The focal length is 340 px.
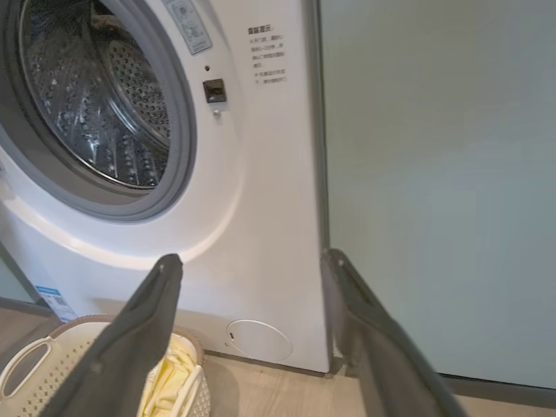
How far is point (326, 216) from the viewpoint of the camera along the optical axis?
377 millimetres

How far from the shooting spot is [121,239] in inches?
20.04

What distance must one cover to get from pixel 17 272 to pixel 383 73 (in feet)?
2.476

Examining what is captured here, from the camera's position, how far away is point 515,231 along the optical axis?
33.4 centimetres

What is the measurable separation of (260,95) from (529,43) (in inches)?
7.99

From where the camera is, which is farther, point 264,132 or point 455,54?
point 264,132

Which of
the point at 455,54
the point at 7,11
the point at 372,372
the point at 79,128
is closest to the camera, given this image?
the point at 372,372

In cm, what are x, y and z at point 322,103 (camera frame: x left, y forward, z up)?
(-3.9, 31.0, 9.3)

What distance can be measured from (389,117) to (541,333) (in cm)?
31.9

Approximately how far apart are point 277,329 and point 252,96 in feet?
1.140

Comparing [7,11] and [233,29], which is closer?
[233,29]

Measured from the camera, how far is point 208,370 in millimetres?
599

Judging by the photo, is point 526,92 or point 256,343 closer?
point 526,92

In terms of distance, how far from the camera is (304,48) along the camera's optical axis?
28.2cm

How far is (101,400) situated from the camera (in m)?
0.060

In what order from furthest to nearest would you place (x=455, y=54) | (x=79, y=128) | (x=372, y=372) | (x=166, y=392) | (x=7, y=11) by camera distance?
(x=79, y=128), (x=166, y=392), (x=7, y=11), (x=455, y=54), (x=372, y=372)

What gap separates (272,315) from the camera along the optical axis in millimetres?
493

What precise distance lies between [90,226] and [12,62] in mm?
251

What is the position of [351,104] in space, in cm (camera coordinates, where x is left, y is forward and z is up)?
(-6.3, 30.0, 8.9)

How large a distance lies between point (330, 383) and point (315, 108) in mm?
462

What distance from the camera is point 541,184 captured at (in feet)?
0.997

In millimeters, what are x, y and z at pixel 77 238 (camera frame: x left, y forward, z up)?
(328, 532, -49)

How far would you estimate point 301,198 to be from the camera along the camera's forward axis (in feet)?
1.196
